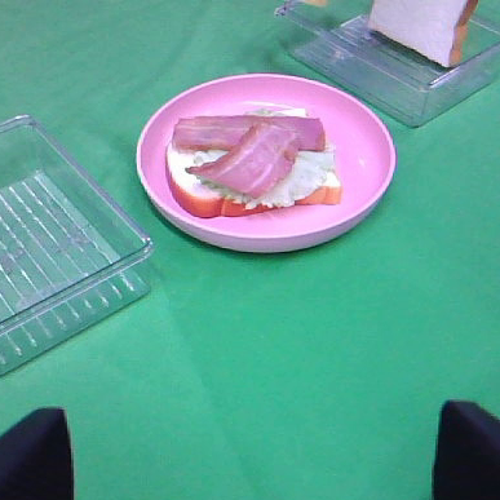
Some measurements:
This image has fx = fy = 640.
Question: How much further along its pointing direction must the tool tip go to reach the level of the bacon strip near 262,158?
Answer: approximately 399 millimeters

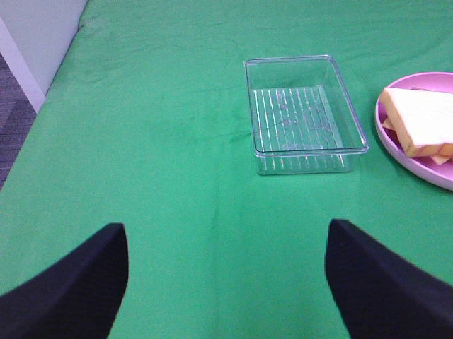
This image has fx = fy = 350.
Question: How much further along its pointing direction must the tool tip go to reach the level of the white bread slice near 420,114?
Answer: approximately 319 millimeters

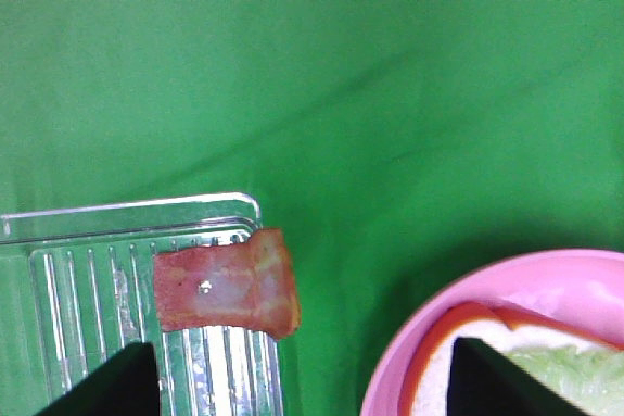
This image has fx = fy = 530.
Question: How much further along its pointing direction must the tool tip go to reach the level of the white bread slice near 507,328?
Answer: approximately 129 millimeters

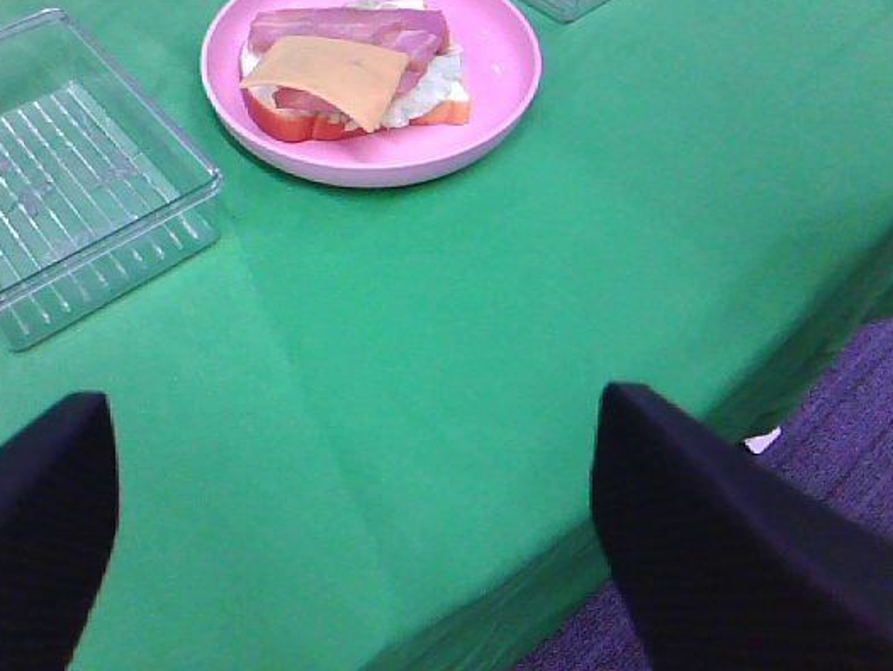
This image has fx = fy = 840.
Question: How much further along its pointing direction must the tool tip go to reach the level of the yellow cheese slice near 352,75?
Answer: approximately 379 millimeters

